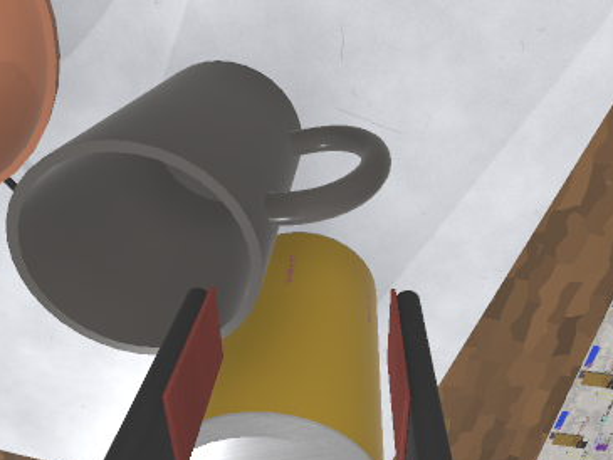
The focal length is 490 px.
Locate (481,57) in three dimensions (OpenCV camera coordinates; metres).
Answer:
(0.071, -0.070, 0.187)

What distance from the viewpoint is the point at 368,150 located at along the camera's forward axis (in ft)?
0.508

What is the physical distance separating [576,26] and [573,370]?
186 millimetres

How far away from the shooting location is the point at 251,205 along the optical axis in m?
0.129

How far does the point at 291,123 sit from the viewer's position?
19.3cm

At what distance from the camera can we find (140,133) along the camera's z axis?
0.400 ft

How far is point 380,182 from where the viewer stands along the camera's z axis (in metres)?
0.143

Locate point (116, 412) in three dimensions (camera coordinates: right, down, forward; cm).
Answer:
(-11.2, 10.7, 31.5)

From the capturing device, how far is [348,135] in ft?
0.574

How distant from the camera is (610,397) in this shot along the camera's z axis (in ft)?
4.786

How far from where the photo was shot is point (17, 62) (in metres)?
0.204

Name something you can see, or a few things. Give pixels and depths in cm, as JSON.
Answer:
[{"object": "mug", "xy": [162, 222], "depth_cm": 20.0}, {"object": "can", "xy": [291, 418], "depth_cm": 14.5}]
